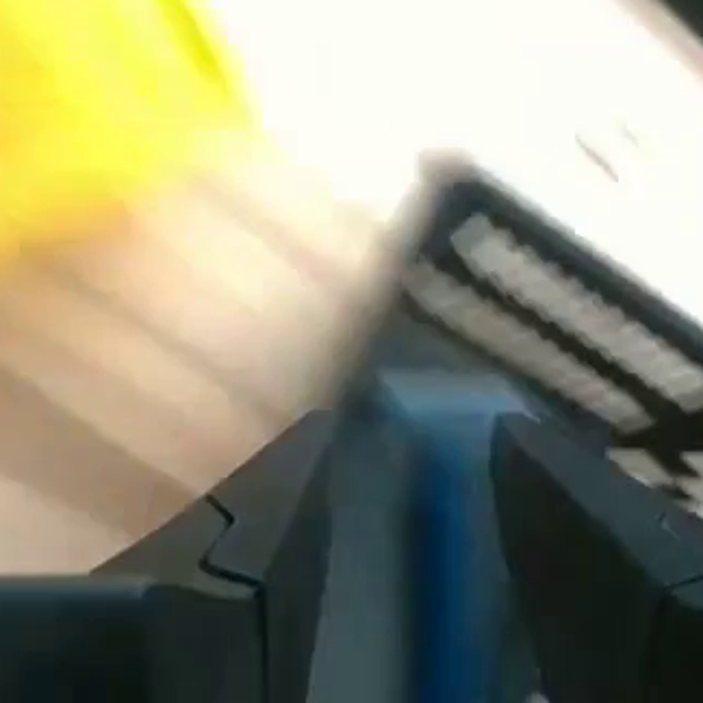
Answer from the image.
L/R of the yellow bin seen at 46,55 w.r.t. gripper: left
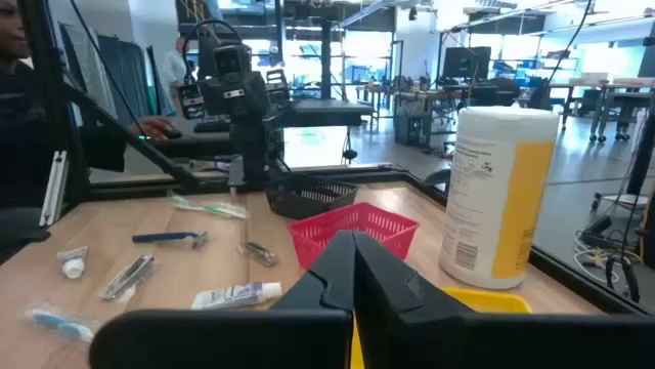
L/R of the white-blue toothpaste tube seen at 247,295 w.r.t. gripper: left
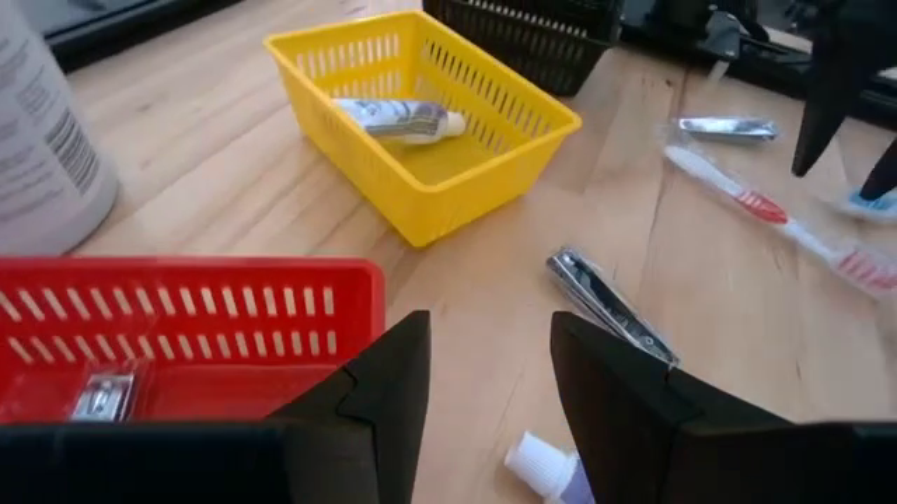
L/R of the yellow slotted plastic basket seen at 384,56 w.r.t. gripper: left
